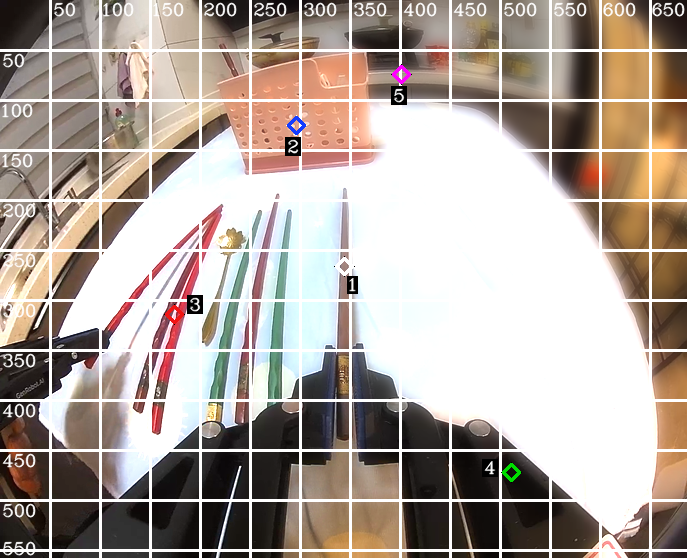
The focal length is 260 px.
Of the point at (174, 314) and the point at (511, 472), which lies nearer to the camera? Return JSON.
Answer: {"result": "point at (511, 472)"}
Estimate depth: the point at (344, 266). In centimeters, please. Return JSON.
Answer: {"result_cm": 19.1}
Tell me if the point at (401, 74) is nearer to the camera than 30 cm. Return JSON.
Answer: {"result": false}
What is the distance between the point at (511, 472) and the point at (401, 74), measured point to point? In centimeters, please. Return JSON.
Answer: {"result_cm": 91.9}
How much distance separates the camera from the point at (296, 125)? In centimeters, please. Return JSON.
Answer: {"result_cm": 27.4}
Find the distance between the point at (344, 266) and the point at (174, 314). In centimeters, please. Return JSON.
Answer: {"result_cm": 15.0}
